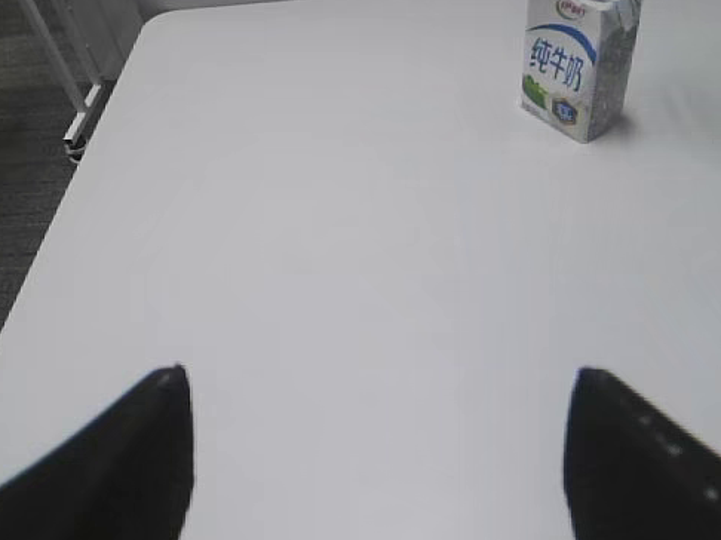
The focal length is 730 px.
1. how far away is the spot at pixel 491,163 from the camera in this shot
19.2 inches
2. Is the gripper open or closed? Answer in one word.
Open
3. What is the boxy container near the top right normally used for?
It is normally used to hold milk for drinking.
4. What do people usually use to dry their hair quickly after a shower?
A hair dryer
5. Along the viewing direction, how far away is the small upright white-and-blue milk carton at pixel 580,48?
17.2 inches
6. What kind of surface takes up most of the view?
It is a plain white tabletop.
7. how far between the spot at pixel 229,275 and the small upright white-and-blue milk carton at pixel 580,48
10.0 inches
